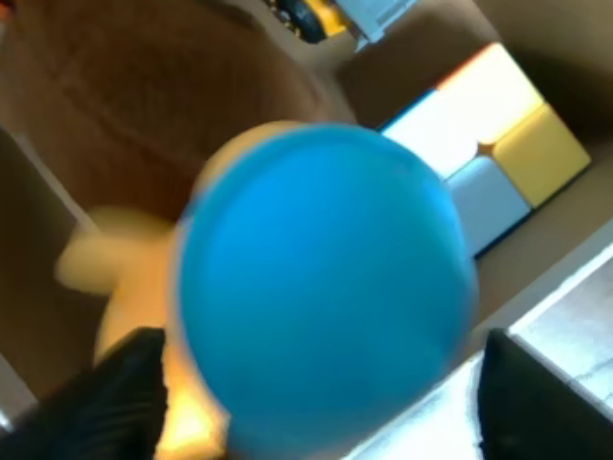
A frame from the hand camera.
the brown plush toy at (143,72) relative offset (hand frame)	Left 4.4 cm, up 2.4 cm, forward 7.6 cm.
